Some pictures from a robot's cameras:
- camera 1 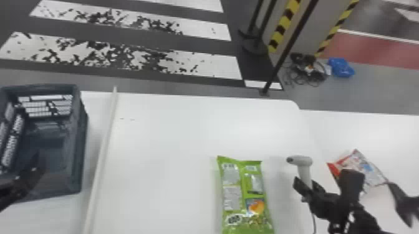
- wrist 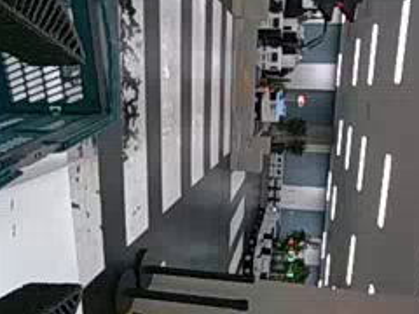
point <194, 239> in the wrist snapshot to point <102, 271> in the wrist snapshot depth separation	7.0 ft
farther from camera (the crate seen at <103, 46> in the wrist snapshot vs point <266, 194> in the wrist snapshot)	Point <266, 194> in the wrist snapshot
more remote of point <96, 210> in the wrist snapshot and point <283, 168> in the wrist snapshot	Point <283, 168> in the wrist snapshot
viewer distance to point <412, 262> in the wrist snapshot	14.9 ft
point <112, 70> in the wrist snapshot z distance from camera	1.5 ft
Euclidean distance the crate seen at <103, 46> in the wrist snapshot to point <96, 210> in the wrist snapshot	6.4 ft
